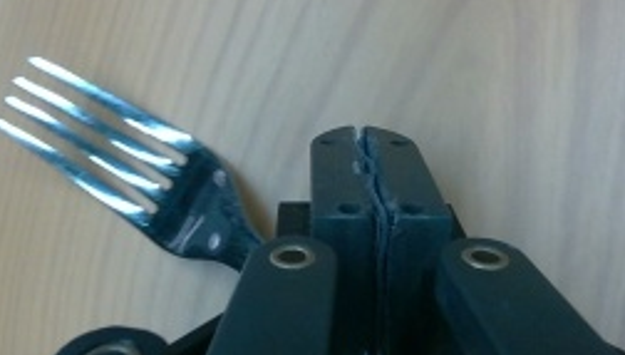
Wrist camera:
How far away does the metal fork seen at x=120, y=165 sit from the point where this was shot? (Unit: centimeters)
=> About 12.8 centimeters.
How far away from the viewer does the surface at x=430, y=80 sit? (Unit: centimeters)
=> I'd say 11.0 centimeters.
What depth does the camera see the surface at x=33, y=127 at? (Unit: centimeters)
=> That's 13.7 centimeters.
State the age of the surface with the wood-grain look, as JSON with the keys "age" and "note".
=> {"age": null, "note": "The surface's age can't be told from the photo."}
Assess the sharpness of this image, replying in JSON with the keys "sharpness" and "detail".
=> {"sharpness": "somewhat soft", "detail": "The image looks low in resolution and fine detail is limited, but the main shapes are clear."}
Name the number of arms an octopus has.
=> Eight
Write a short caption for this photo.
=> Fork beside a closed black gripper
